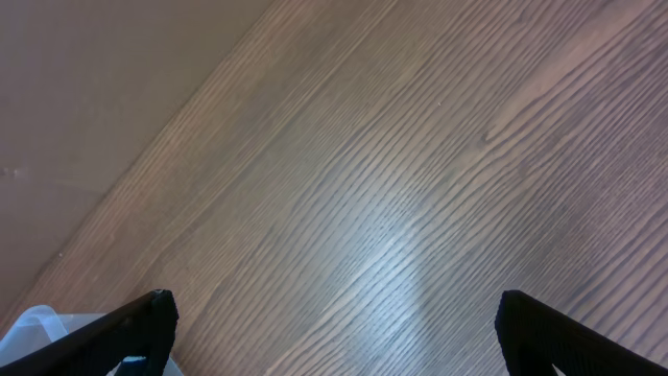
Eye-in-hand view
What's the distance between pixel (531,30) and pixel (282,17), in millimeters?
About 337 millimeters.
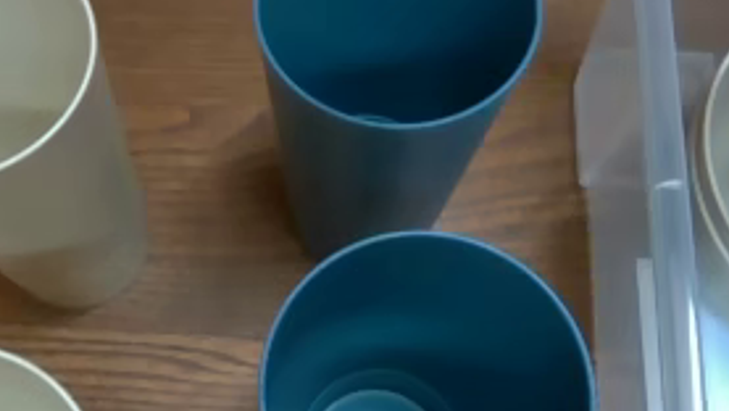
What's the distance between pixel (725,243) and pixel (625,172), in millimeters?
About 52 millimeters.
